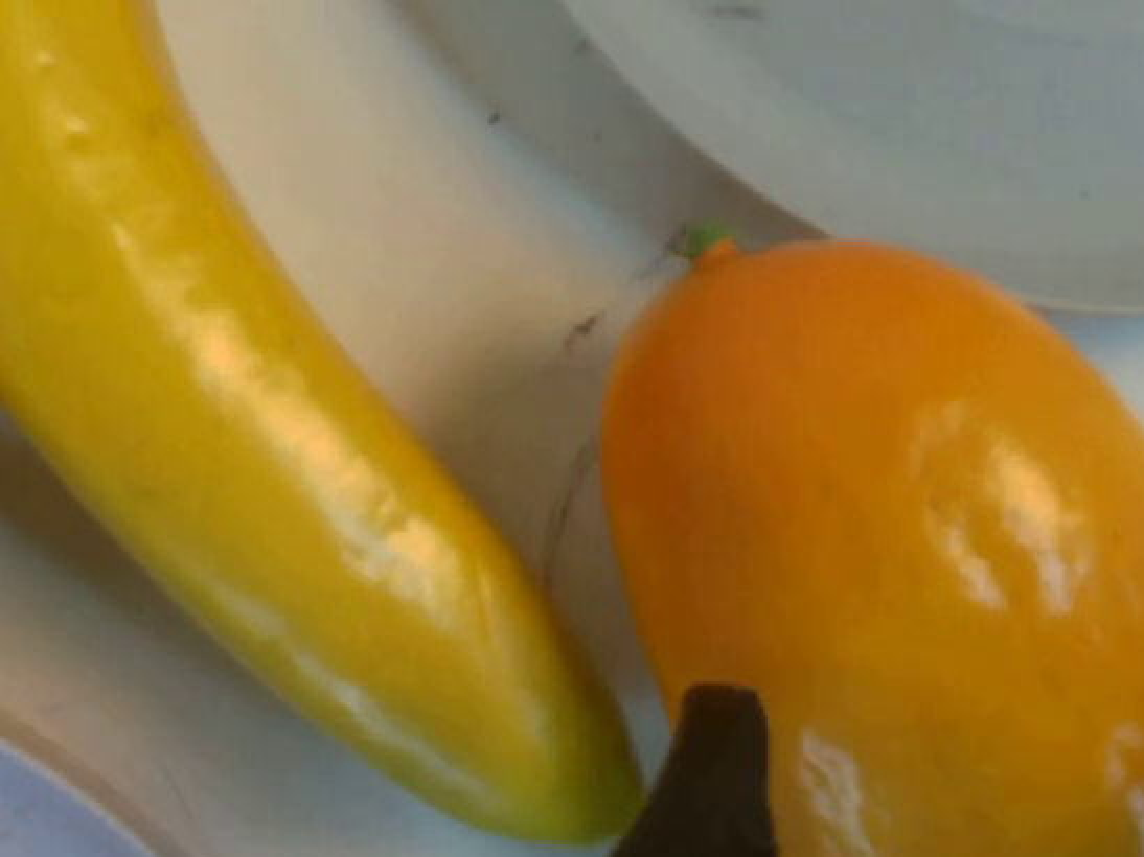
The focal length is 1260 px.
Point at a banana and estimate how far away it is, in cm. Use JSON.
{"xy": [174, 377], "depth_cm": 13.9}
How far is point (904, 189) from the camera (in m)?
0.168
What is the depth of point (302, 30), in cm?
16.5
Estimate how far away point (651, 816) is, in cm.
8.6
